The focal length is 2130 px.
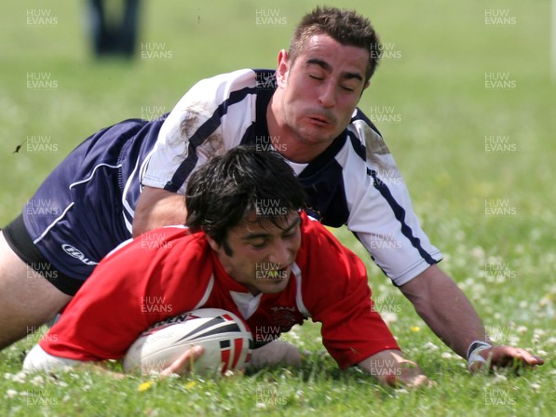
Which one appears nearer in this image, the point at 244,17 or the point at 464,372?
the point at 464,372

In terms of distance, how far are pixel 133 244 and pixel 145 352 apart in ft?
2.08

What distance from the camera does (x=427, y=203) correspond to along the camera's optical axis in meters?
23.5

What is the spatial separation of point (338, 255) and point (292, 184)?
2.56 ft

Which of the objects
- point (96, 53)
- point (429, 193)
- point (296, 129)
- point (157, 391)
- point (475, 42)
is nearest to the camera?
point (157, 391)

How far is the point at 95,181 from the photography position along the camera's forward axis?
12102mm

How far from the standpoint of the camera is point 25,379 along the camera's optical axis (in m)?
9.62

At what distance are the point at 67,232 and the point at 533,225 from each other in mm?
9374

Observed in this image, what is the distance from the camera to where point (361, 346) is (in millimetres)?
10266

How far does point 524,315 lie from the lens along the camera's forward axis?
47.5 feet

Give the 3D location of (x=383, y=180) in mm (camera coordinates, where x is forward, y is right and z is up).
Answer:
(11383, 563, 152)

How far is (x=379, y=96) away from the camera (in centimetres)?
4041

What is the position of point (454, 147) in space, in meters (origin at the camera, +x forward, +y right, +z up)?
(31.44, 2.60, 0.90)

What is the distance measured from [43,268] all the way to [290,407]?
10.4 feet

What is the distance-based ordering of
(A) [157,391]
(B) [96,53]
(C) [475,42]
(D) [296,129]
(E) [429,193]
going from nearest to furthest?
1. (A) [157,391]
2. (D) [296,129]
3. (E) [429,193]
4. (B) [96,53]
5. (C) [475,42]

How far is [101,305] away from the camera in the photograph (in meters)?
9.61

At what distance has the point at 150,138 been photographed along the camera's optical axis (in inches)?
473

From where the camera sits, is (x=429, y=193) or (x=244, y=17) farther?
(x=244, y=17)

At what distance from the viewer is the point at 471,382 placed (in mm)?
9758

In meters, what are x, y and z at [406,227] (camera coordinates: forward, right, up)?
(11.25, 0.68, -0.10)

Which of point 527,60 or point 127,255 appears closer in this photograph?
point 127,255

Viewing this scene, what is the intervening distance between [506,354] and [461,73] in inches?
1591

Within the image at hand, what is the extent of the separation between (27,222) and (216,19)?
6225 cm
